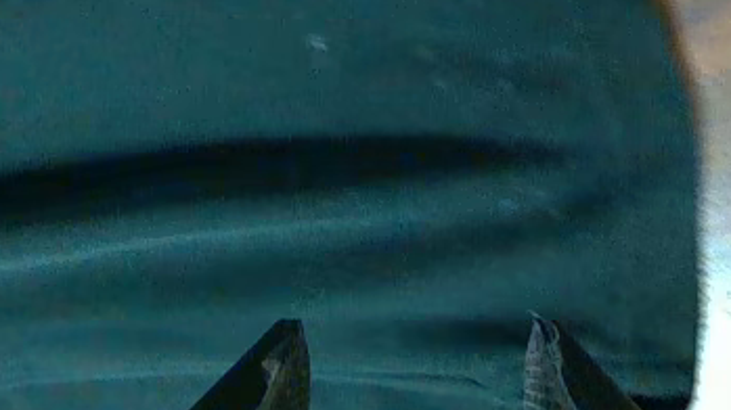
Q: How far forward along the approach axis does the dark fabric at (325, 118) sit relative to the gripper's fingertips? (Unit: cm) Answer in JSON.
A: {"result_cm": 8.9}
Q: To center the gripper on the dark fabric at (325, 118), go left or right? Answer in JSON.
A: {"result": "left"}
